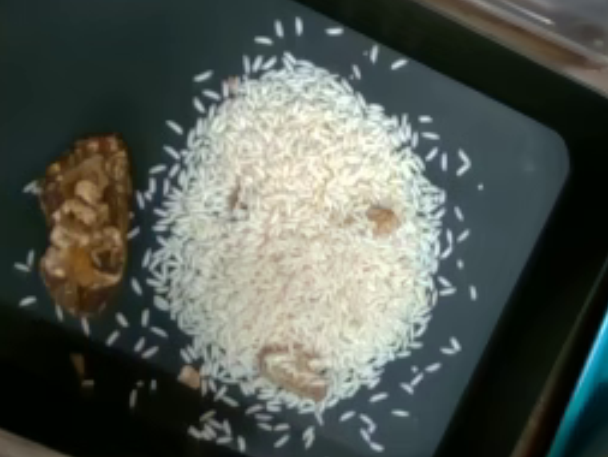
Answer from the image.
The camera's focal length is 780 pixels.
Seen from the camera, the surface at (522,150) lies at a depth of 30.2 centimeters.
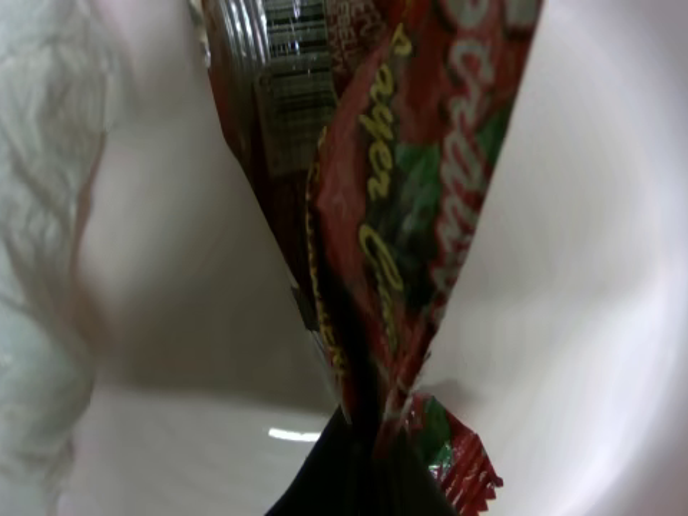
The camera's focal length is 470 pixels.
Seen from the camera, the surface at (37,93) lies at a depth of 8.0 centimeters.
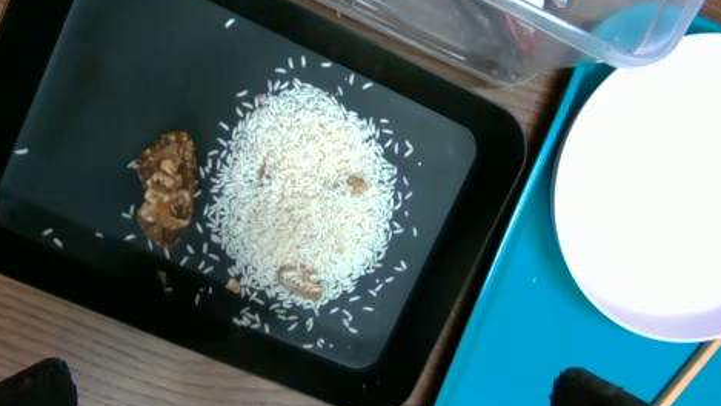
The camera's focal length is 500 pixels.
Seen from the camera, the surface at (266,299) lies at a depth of 29.7 centimeters.
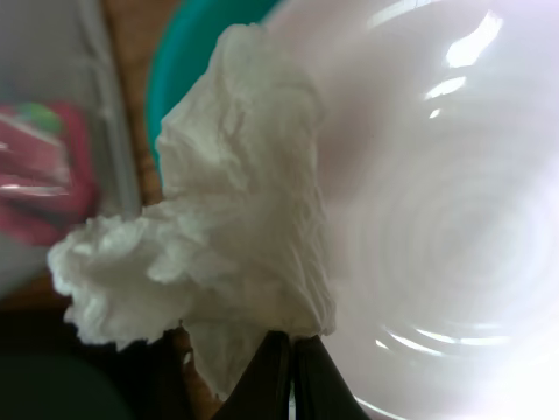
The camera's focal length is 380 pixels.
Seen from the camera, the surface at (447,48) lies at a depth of 11.0 centimeters.
